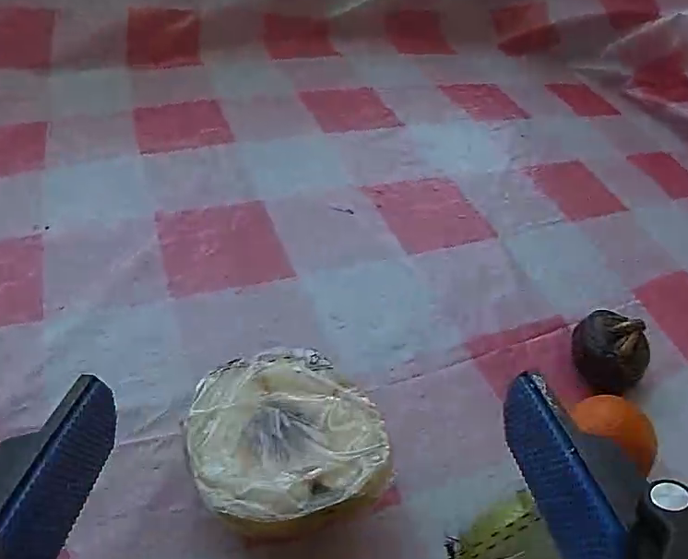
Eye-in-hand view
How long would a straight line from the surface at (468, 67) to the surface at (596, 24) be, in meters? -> ~0.152 m
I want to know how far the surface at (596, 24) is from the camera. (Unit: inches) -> ~18.5 in
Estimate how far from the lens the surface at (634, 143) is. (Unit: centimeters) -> ~41.2 cm
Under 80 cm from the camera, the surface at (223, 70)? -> yes
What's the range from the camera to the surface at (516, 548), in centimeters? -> ~14.3 cm
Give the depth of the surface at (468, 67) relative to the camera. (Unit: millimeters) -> ~456 mm
